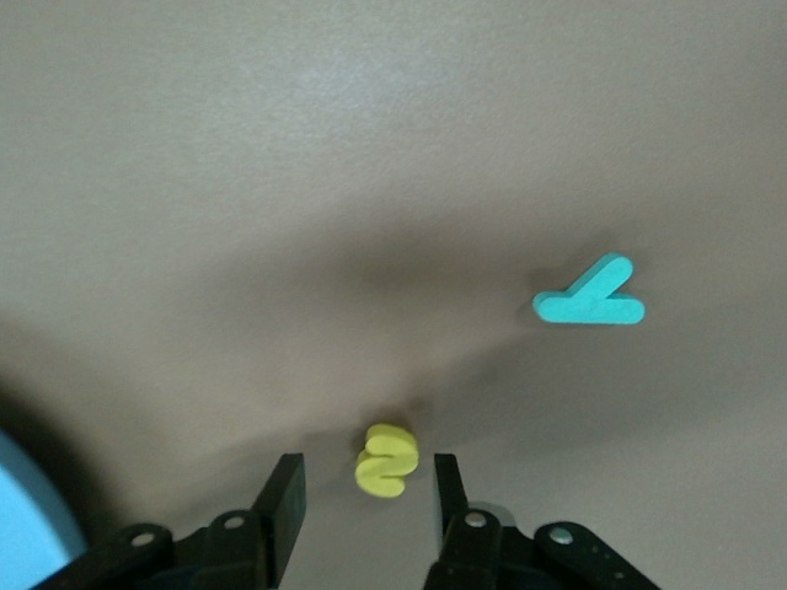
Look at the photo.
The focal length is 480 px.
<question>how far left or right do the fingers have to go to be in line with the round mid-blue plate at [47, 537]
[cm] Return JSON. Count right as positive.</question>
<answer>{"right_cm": -10.0}</answer>
